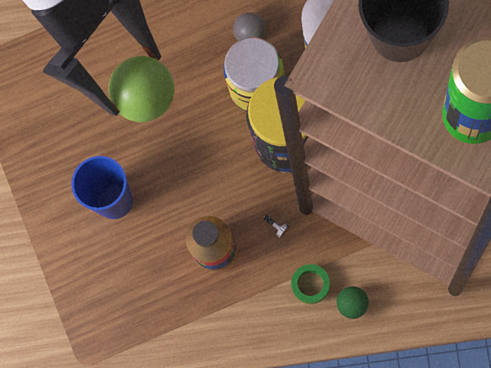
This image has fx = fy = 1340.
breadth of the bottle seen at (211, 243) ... 0.05 m
